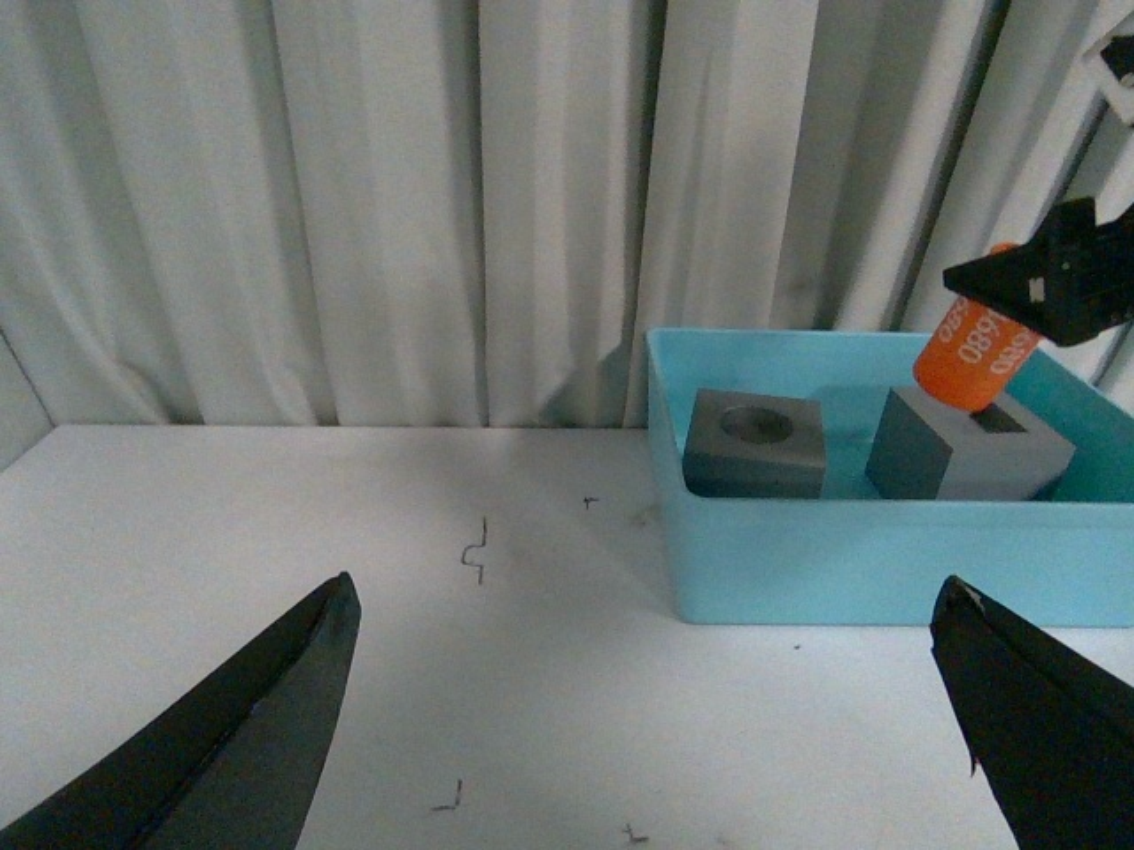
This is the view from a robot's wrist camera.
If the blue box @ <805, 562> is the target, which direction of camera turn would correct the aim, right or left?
Right.
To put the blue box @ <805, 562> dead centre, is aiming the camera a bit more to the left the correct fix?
No.
